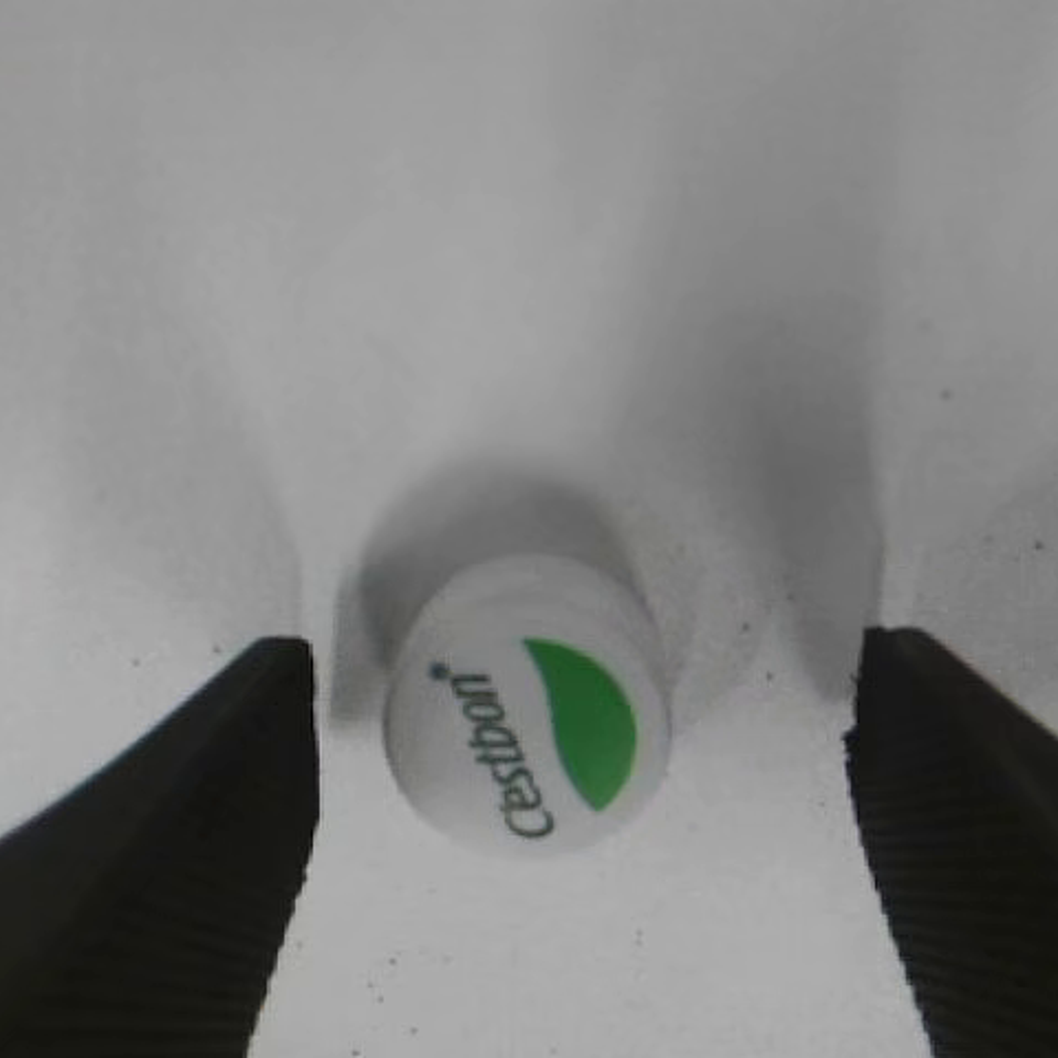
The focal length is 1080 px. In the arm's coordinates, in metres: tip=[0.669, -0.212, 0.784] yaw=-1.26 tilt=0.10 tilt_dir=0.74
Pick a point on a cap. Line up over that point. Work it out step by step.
Cap: pixel (527, 726)
Spot straight below the gripper: (590, 715)
Error right in the picture ≈ -0.006 m
Error up in the picture ≈ 0.005 m
Picture right, in the arm's axes = (cos(yaw), sin(yaw)) = (cos(-1.26), sin(-1.26)) = (0.306, -0.952)
Picture up, in the arm's axes = (-sin(yaw), cos(yaw)) = (0.952, 0.306)
Move = error right × picture right + error up × picture up = -0.006 × (0.306, -0.952) + 0.005 × (0.952, 0.306) = (0.003, 0.007) m
New position = tip + move = (0.669, -0.212) + (0.003, 0.007) = (0.672, -0.205) m
Length of the move = √(0.003² + 0.007²) = 0.008 m
Already lined up (within 0.02 m)? 0.008 < 0.02, so yes
